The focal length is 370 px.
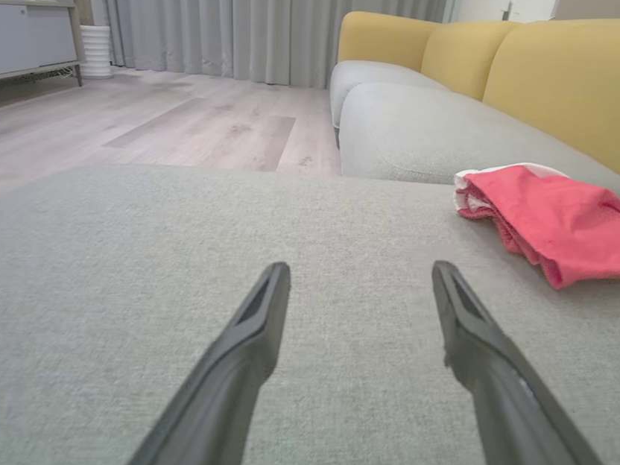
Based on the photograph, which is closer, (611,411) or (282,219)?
(611,411)

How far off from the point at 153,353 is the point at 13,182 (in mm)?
1406

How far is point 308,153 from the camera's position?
5.718 ft

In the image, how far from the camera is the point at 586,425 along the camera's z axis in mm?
164

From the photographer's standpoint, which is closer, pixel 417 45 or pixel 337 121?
pixel 337 121

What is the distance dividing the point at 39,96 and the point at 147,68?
57.17 inches

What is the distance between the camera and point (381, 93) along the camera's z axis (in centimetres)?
125.0

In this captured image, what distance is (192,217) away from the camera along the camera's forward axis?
0.331 meters

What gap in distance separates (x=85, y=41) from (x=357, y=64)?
6.436ft

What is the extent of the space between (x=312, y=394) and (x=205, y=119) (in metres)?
2.177

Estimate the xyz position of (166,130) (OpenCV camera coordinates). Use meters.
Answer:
(-0.704, -0.507, 1.920)

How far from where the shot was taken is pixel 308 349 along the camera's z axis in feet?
0.667

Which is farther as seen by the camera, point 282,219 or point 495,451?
point 282,219

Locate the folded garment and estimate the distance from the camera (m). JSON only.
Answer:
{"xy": [568, 224], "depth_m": 0.262}

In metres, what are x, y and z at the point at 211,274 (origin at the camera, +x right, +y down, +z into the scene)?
(-0.066, 0.029, 0.258)

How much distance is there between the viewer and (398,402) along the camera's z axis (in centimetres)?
17.7

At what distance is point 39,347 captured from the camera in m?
0.204

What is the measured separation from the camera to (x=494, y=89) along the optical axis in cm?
146.8
